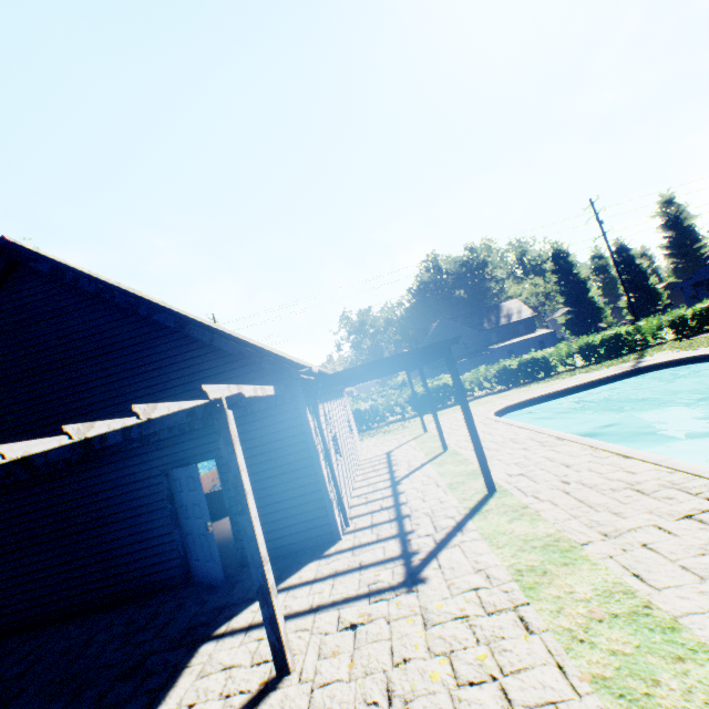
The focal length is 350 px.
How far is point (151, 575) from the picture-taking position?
23.2ft

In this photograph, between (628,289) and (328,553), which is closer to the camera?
(328,553)

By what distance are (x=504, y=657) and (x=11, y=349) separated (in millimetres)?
10304

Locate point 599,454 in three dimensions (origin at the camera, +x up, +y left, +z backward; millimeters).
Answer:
(-2091, -5118, -7395)

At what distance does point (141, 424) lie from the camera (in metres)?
4.15

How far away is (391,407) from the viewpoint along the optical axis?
25.4 m

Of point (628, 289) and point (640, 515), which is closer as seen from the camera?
point (640, 515)

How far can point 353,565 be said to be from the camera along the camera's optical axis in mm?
5727

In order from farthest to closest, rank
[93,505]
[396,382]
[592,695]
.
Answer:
[396,382] → [93,505] → [592,695]

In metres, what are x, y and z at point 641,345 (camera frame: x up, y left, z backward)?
(0.66, -20.24, -24.95)

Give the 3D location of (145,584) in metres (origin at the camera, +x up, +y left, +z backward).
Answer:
(-4.58, 4.16, -7.07)

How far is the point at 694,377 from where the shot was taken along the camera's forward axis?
1612 centimetres

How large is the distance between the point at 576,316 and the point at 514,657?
2265 inches

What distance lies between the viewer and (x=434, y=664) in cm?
334

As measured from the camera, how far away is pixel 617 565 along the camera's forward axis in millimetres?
3943

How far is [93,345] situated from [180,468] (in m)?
3.30

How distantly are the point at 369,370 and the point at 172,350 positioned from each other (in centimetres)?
430

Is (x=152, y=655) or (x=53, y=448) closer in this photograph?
(x=53, y=448)

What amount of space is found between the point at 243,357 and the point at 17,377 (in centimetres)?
515

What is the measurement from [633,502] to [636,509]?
23cm

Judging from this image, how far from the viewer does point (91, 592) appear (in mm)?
7121

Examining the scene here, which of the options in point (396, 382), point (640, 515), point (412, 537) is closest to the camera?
point (640, 515)

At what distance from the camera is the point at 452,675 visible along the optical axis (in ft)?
10.4
